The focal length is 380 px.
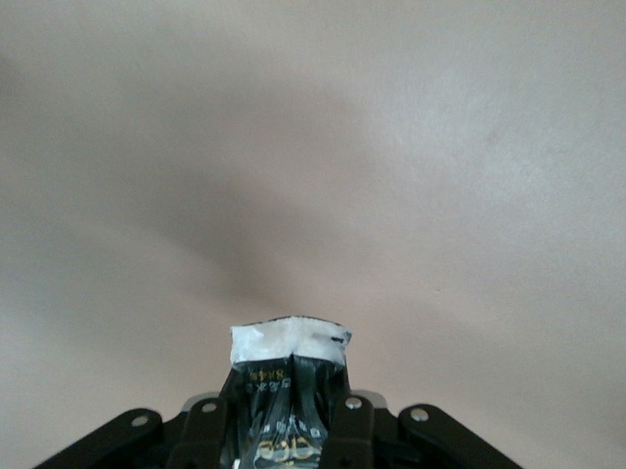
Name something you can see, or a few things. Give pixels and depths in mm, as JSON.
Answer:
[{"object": "black packet", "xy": [286, 397], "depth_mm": 137}]

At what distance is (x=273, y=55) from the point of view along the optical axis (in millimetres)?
235

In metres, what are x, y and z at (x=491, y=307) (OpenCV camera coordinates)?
(0.130, 0.053, 0.278)

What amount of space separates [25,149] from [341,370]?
273mm

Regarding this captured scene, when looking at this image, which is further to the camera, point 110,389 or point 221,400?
point 110,389

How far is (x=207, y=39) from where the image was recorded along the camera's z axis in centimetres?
23.4

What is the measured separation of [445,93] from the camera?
0.23m

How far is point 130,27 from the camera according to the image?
0.23m

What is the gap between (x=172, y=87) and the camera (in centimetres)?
24.5

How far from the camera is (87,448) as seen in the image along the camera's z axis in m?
0.10

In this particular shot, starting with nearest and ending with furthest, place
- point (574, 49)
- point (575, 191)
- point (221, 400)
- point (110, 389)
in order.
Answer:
point (221, 400), point (574, 49), point (575, 191), point (110, 389)

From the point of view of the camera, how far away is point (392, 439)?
0.11m

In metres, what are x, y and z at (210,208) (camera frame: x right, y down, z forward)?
(-0.075, -0.020, 0.270)

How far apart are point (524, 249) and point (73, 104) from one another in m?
0.33

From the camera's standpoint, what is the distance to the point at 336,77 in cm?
23.6

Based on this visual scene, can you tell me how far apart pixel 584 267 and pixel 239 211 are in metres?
0.25

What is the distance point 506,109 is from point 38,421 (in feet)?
1.53

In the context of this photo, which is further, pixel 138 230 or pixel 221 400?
pixel 138 230
